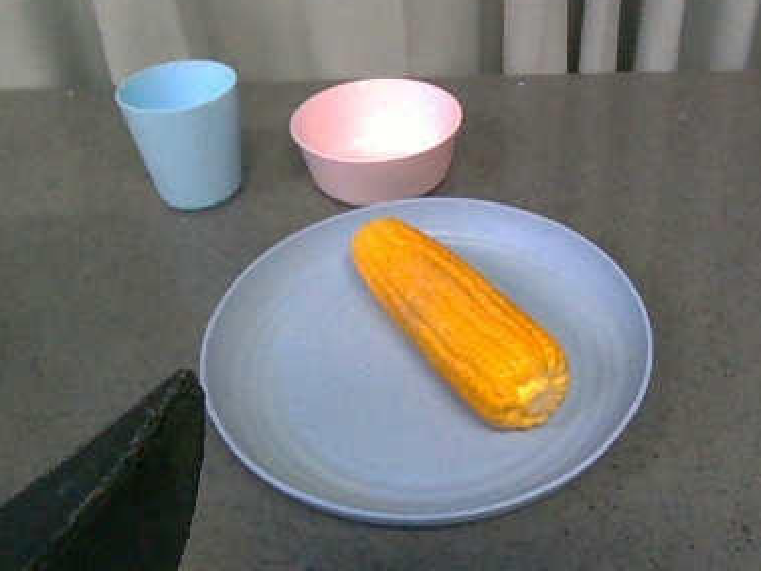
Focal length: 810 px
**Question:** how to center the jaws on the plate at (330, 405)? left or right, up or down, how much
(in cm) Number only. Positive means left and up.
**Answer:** [7.6, -21.4]

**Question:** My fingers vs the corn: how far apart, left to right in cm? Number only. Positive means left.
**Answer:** 0.6

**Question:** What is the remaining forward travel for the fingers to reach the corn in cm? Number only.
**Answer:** 22.3

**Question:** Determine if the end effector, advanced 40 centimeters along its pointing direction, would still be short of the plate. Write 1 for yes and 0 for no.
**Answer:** 0

